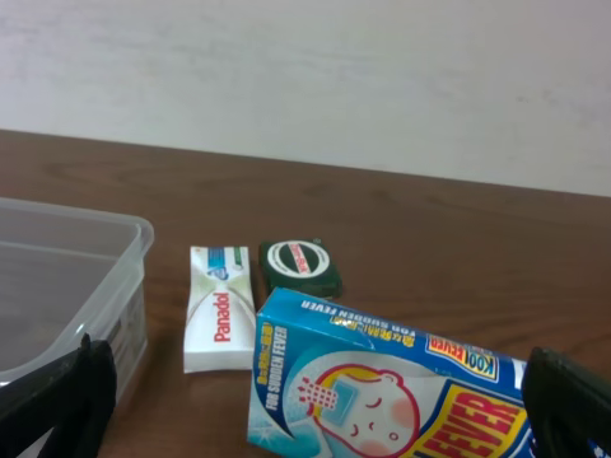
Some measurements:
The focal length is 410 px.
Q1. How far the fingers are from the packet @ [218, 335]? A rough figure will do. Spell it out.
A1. twenty centimetres

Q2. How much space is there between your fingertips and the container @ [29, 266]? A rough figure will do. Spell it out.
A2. twenty-eight centimetres

